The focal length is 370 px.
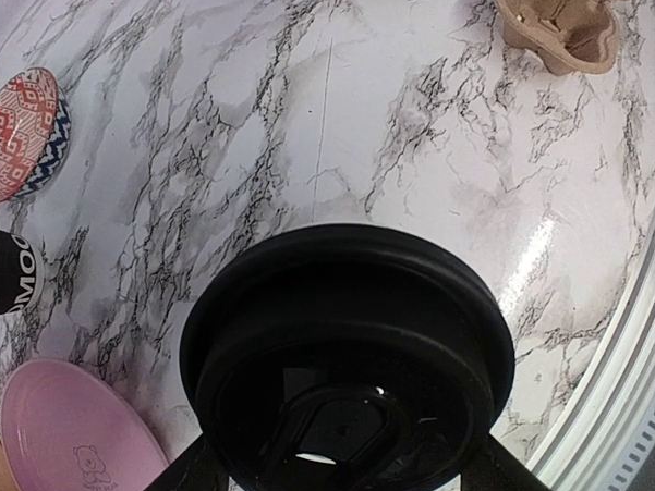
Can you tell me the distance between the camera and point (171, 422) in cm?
23.2

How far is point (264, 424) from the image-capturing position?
7.6cm

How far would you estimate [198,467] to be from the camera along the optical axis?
7.2cm

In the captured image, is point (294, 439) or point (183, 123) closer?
point (294, 439)

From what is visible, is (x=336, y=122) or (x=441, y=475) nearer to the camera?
(x=441, y=475)

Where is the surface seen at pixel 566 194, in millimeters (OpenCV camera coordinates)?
(172, -39, 226)

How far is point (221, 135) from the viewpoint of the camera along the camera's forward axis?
9.86 inches

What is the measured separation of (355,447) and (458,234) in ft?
0.592

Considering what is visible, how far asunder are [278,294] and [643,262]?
297mm

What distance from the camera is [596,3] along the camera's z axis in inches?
7.96

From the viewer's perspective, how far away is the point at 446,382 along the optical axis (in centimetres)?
6.4

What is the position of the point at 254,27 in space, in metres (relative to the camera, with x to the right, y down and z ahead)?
(-0.060, -0.176, 0.259)

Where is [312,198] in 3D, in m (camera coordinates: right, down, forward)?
(-0.010, -0.031, 0.240)

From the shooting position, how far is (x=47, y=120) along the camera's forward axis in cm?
25.6

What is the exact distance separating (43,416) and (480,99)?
442 millimetres

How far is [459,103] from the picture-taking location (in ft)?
0.784

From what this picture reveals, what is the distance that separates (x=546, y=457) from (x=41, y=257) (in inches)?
17.35

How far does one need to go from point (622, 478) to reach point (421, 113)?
34.9cm

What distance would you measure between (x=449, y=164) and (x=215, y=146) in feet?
0.538

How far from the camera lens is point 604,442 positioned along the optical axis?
0.205 metres

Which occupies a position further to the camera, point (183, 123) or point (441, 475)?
point (183, 123)
